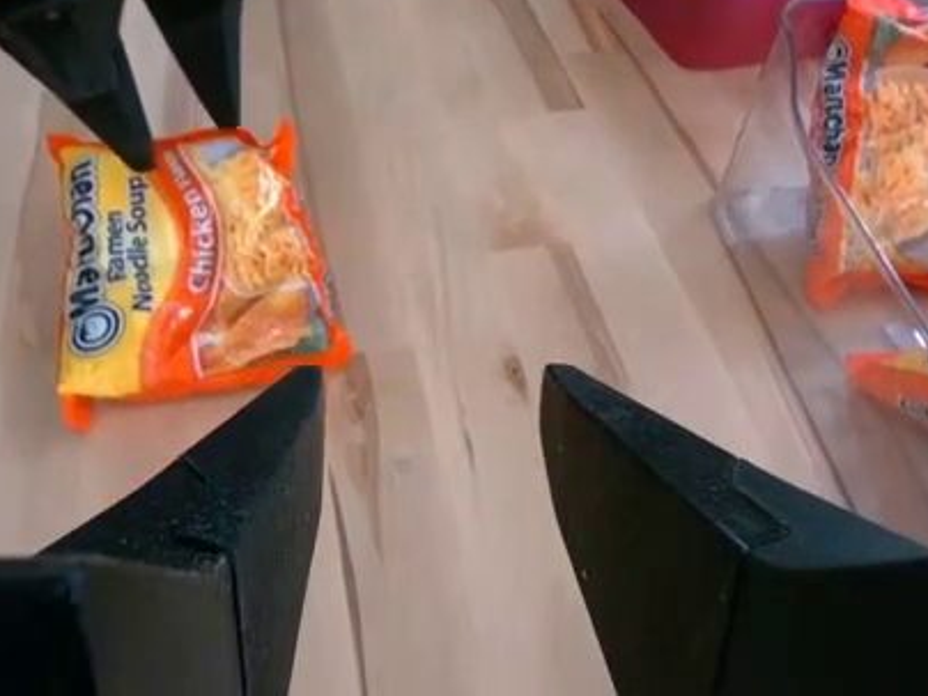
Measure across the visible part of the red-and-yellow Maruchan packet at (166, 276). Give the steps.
Physical span ≈ 10.5 cm
Opposite edges: (66, 282), (326, 269)
Span in pixels = sqrt((326 - 66)^2 + (282 - 269)^2) = 260 px
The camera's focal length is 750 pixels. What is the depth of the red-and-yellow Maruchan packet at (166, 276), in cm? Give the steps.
Distance = focal length * physical span / span in pixels = 750 * 10.5 / 260 = 30.3 cm
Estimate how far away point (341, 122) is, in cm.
41.3
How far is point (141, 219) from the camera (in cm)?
31.3
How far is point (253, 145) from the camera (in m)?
0.345
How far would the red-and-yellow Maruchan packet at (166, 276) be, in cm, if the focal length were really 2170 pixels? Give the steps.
Distance = focal length * physical span / span in pixels = 2170 * 10.5 / 260 = 87.6 cm
